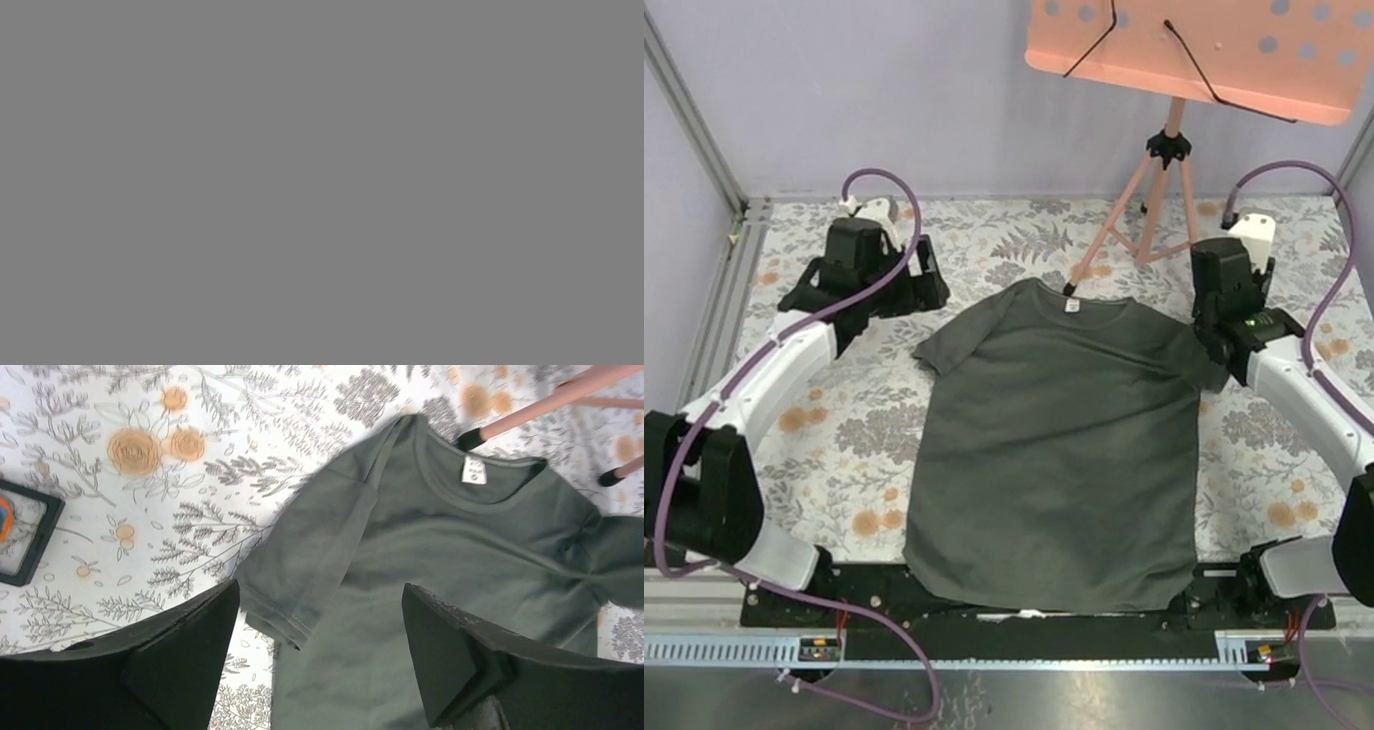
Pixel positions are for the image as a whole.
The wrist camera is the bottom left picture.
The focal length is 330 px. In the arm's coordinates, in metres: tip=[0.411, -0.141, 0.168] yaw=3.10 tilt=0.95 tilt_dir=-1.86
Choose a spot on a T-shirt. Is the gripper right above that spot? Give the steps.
T-shirt: pixel (456, 562)
Spot straight below the gripper: (266, 577)
Error right in the image ≈ 0.210 m
Error up in the image ≈ 0.014 m
Image right, in the arm's axes = (cos(yaw), sin(yaw)) = (cos(3.10), sin(3.10)) = (-0.999, 0.042)
Image up, in the arm's axes = (-sin(yaw), cos(yaw)) = (-0.042, -0.999)
Move = error right * image right + error up * image up = 0.210 * (-0.999, 0.042) + 0.014 * (-0.042, -0.999) = (-0.210, -0.005) m
Goal = tip + move = (0.411, -0.141) + (-0.210, -0.005) = (0.201, -0.146) m
Length of the move = sqrt((-0.210)^2 + (-0.005)^2) = 0.210 m
Lined up (within 0.02 m)? 0.210 >= 0.02, so no
